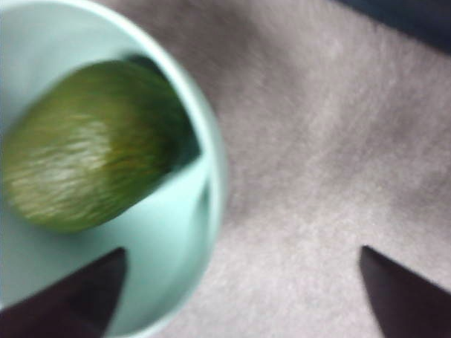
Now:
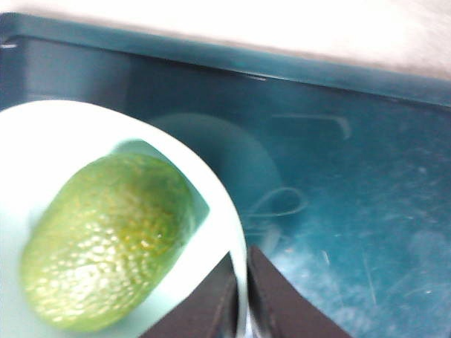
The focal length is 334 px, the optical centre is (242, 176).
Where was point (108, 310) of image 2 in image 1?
moved
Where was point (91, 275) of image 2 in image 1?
moved
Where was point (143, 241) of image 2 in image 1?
moved
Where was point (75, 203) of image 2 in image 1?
moved
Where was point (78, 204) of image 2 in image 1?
moved
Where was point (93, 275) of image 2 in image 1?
moved
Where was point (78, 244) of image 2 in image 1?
moved
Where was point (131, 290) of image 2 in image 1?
moved
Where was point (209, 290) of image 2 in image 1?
on the gripper
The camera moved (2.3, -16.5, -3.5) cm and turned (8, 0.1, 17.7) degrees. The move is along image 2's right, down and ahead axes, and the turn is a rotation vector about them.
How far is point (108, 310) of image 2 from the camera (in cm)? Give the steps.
In image 1: it moved, so can't triangulate
Depth by eye ≈ 11.9 cm
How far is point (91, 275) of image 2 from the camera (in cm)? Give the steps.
In image 1: it moved, so can't triangulate
Depth by eye ≈ 11.3 cm
